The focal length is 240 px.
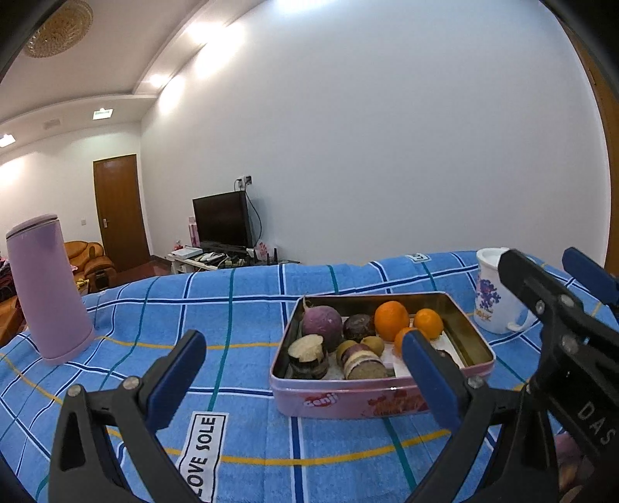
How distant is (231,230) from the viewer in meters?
1.858

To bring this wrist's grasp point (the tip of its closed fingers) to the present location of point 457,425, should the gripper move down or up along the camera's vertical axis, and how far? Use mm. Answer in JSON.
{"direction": "down", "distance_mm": 17}

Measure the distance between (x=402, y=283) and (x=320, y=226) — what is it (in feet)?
3.969

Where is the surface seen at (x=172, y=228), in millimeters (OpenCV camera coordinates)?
(-1823, -513, 2928)

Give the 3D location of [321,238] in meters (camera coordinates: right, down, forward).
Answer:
(0.123, -0.169, 1.540)

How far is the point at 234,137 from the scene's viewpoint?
1.750 m

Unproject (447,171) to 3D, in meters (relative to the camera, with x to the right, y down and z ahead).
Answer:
(0.719, -0.466, 0.954)

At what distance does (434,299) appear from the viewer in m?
0.282

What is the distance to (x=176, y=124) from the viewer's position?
226.7cm

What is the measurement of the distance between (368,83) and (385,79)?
10.4 centimetres

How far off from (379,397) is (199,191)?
8.387 feet

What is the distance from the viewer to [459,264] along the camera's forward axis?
0.347 m

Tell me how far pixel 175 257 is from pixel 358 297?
2276mm

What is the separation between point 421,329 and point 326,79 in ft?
5.009

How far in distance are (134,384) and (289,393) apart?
136mm

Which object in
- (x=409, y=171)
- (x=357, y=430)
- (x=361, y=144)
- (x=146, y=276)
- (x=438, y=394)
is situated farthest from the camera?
(x=146, y=276)

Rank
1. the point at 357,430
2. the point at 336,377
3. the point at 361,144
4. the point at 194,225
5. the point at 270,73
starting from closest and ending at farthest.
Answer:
the point at 357,430 < the point at 336,377 < the point at 361,144 < the point at 270,73 < the point at 194,225

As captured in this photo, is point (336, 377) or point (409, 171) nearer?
point (336, 377)

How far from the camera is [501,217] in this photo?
83.9cm

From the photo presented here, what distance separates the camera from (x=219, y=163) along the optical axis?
194.9cm

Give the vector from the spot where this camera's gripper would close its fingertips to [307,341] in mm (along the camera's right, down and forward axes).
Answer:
(5, 41, 95)

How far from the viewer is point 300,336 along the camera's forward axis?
0.270 m

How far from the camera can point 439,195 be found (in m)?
1.020

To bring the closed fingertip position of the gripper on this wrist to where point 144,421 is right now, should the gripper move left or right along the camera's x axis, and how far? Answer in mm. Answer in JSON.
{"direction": "left", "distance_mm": 45}

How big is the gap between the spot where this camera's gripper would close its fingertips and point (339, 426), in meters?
0.113

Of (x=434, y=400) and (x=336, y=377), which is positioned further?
(x=336, y=377)

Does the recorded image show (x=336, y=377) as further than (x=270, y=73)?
No
